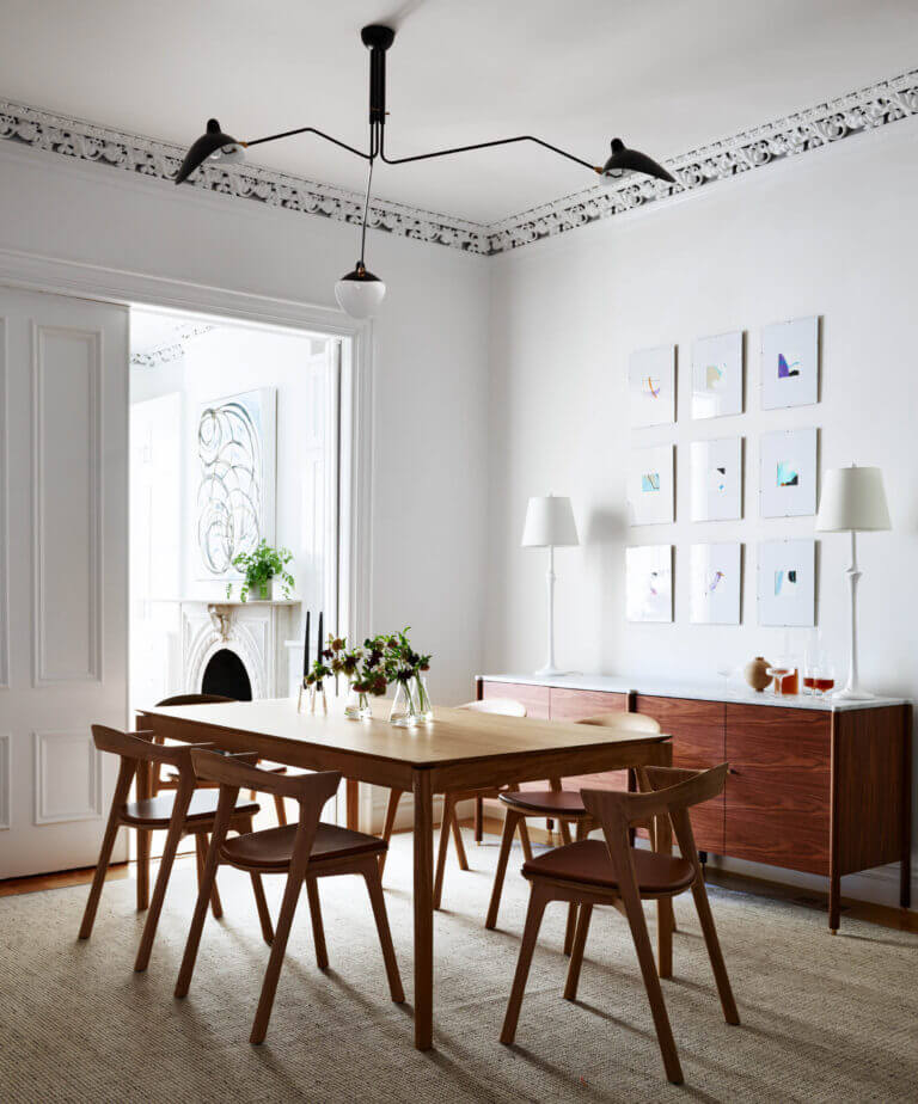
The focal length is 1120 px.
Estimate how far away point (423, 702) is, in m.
3.91
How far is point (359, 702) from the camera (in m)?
3.98
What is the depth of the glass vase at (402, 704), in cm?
389.5
